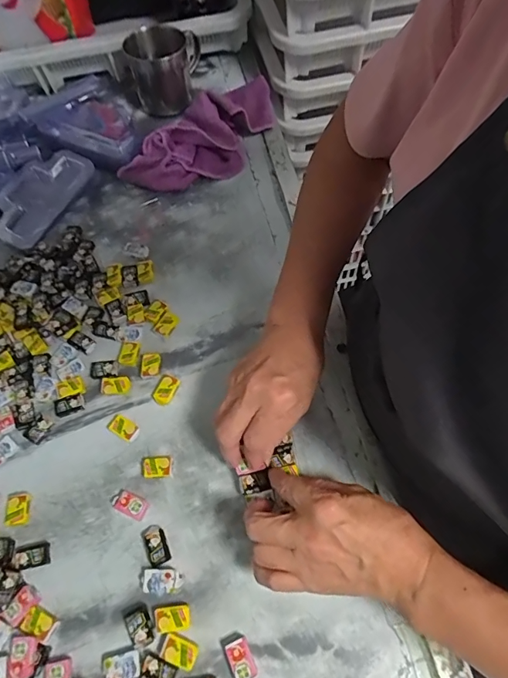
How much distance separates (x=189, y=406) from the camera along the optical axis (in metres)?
0.43

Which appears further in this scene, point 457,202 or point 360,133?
point 360,133

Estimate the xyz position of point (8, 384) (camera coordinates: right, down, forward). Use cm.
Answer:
(-25.1, 4.6, 44.5)

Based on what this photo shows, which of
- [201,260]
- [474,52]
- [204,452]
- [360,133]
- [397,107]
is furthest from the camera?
[201,260]

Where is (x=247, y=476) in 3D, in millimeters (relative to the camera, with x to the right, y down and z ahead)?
(-6, 121, 384)

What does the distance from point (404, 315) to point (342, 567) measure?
0.18 m

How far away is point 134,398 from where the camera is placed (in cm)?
43.7

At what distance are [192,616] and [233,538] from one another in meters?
0.07

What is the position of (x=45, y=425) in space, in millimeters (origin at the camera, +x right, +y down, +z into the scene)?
(-200, 83, 419)

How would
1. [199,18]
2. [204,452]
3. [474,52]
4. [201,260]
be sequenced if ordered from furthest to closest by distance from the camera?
[199,18] > [201,260] > [204,452] > [474,52]

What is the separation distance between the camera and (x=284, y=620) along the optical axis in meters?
0.34

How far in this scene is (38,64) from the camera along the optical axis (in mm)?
653

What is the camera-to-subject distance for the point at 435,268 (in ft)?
0.86

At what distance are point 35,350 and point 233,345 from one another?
0.692 feet

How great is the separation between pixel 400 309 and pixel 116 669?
1.101 ft

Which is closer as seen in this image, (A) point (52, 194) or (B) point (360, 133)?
(B) point (360, 133)

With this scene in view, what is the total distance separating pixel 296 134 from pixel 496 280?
1.824ft

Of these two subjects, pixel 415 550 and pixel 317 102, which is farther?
pixel 317 102

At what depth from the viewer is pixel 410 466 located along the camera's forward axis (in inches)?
13.75

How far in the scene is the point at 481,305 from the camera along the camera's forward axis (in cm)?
23.7

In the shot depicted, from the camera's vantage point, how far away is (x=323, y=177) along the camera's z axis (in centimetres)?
38.9

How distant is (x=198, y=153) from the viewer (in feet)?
1.90

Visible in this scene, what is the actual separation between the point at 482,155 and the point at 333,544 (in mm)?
259
